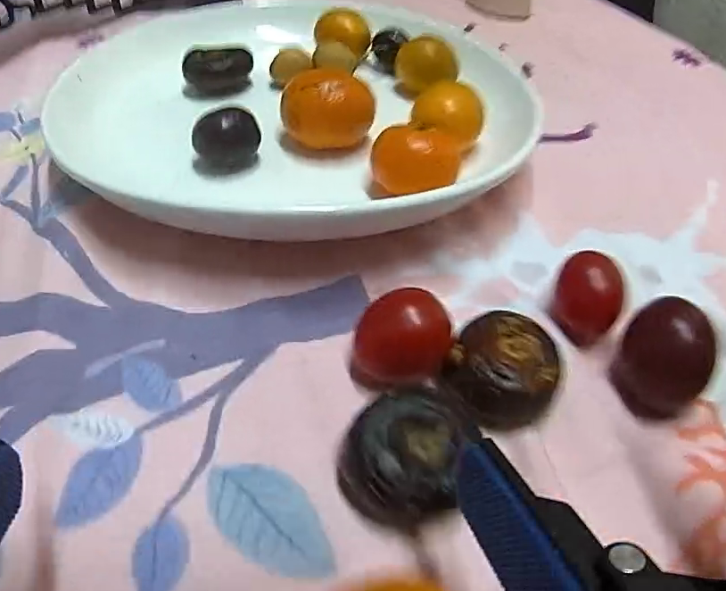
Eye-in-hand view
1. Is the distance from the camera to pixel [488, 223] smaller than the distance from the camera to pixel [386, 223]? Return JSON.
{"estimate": false}
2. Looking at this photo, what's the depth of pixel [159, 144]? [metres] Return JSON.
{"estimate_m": 0.257}
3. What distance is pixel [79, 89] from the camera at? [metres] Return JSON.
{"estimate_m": 0.257}
